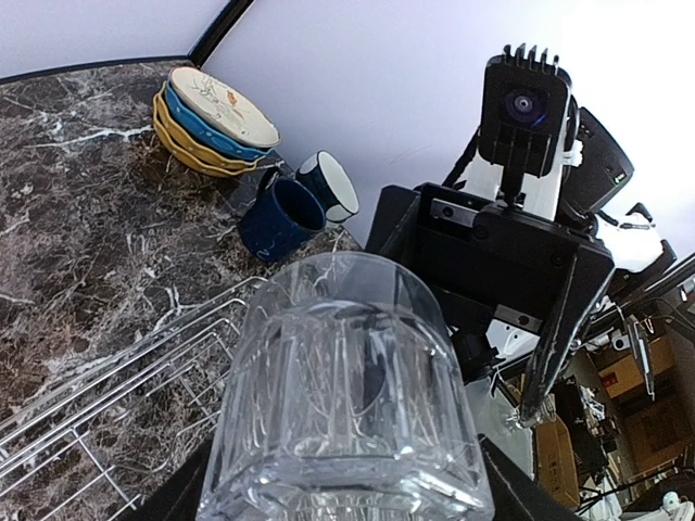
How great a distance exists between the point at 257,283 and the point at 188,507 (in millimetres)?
409

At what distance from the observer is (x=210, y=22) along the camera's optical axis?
0.62 m

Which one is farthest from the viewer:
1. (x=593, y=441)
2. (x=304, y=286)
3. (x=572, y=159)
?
(x=593, y=441)

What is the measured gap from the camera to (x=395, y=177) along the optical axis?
2.303 feet

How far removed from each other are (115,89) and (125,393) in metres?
0.43

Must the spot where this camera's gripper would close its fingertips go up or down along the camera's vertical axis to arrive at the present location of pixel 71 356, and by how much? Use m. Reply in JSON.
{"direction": "down", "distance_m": 0.026}

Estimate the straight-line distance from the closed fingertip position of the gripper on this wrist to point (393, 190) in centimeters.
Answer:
12.5

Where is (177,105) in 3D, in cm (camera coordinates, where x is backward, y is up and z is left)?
(-41.4, 19.8, 20.3)

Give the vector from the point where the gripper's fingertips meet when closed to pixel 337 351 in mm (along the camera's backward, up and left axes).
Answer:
(0, 31, 3)

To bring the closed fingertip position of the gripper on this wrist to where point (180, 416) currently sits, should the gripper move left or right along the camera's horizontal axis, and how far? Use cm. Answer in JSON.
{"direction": "left", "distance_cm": 14.6}

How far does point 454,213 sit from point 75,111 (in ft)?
1.55

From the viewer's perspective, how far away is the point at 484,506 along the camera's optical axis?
2.42 inches

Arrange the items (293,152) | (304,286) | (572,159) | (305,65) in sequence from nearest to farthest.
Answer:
(304,286) < (572,159) < (305,65) < (293,152)

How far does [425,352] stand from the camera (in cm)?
9.7

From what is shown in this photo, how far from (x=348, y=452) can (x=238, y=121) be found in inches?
21.67

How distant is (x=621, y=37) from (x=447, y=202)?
0.64 m

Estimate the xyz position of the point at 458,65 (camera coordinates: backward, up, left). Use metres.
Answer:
(-0.571, 0.346, -0.212)

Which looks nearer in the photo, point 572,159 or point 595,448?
point 572,159

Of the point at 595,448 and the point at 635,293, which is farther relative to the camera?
the point at 595,448

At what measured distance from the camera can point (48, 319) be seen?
0.25 metres

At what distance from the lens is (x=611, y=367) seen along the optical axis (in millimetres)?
4575

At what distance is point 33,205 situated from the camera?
0.28 meters

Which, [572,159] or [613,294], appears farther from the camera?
[613,294]

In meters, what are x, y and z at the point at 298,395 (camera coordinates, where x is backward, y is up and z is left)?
(-0.077, -0.029, 0.009)

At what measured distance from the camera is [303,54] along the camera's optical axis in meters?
0.64

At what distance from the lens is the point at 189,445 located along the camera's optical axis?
29.0 centimetres
